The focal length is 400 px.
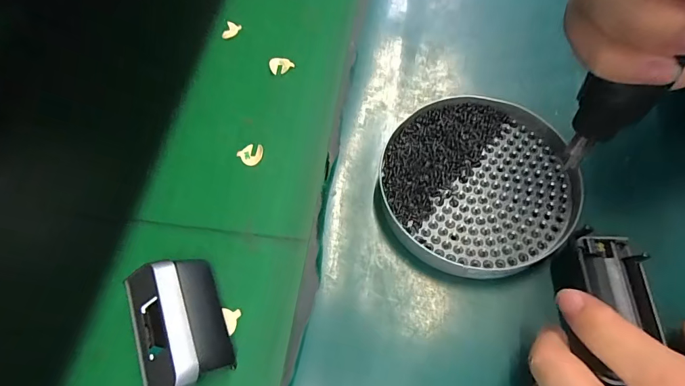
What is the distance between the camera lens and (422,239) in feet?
0.746

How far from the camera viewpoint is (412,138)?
254 mm

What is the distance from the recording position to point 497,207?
9.22 inches

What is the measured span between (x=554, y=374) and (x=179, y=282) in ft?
0.634

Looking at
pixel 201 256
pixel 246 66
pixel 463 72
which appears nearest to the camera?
pixel 201 256

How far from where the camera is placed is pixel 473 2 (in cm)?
32.8

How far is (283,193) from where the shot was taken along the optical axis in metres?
0.275

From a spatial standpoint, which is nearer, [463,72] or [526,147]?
[526,147]

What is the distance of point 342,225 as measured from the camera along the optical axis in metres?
0.246

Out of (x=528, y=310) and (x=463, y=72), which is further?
(x=463, y=72)

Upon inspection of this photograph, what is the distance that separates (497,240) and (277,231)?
13.6 cm

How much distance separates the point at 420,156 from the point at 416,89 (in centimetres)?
7.0

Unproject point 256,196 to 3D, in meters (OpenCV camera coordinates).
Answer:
(-0.059, 0.003, 0.274)

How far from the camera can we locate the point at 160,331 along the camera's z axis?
21.6cm

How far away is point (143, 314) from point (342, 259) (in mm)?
118

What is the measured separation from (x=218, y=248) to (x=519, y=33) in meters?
0.277

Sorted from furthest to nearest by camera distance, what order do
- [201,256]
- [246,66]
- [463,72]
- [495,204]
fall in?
1. [246,66]
2. [463,72]
3. [201,256]
4. [495,204]

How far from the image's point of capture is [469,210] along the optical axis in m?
0.234

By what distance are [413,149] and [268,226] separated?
10.7 cm

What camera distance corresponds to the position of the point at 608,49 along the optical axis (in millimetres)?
155

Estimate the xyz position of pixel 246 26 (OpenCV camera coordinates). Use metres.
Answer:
(-0.086, -0.149, 0.353)

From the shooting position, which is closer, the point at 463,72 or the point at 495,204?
the point at 495,204

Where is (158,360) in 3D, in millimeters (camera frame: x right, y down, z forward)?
(-99, 90, 212)
